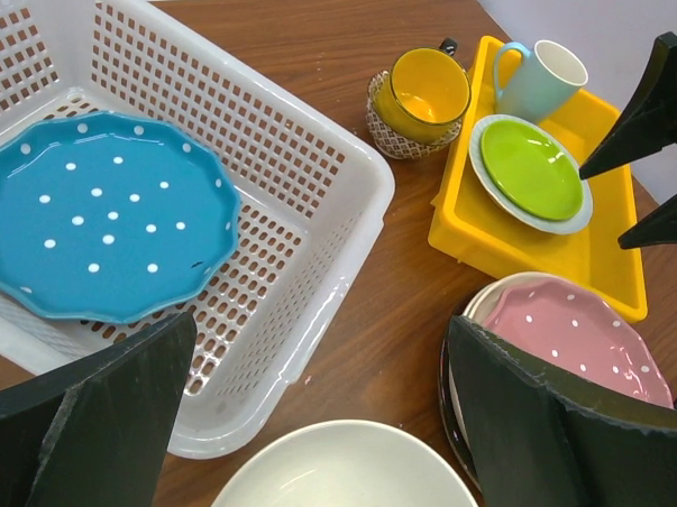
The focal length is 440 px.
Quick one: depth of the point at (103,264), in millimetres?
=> 336 mm
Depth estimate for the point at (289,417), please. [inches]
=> 13.4 in
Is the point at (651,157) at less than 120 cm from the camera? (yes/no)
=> yes
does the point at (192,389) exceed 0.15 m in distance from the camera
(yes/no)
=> yes
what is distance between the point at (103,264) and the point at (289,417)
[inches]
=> 7.3 in
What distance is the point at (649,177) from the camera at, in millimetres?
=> 712 mm
